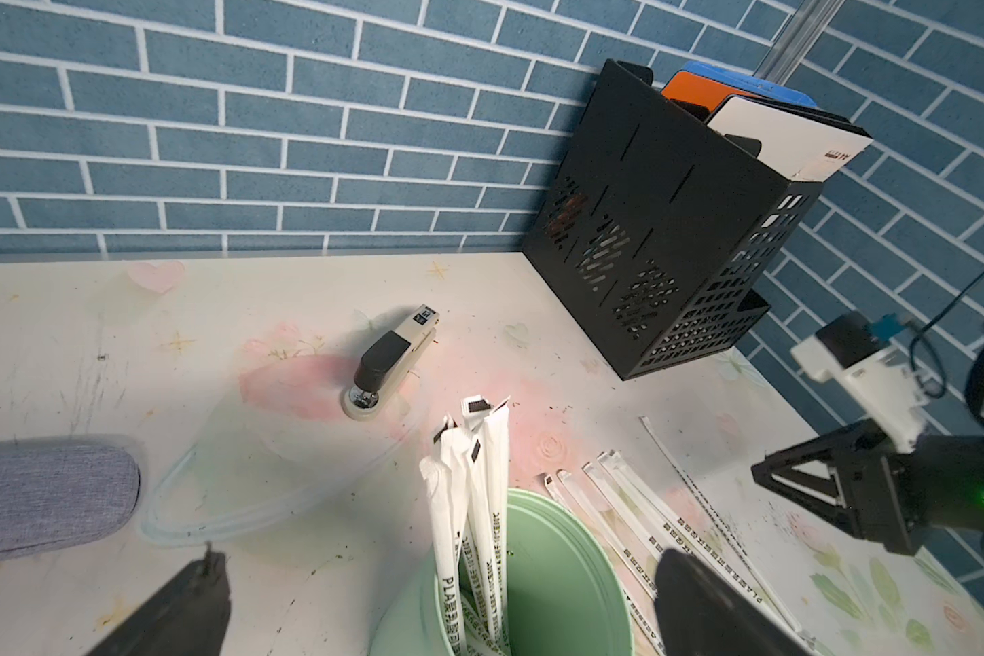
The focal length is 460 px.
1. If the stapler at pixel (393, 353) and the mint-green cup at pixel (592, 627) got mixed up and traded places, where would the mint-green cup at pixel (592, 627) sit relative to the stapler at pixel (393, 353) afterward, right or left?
left
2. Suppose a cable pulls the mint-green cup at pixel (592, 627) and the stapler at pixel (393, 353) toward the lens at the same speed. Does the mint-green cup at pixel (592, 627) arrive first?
yes
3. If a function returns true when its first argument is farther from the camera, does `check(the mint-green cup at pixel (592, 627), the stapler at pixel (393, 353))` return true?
no
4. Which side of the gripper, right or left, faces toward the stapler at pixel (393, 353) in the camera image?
left
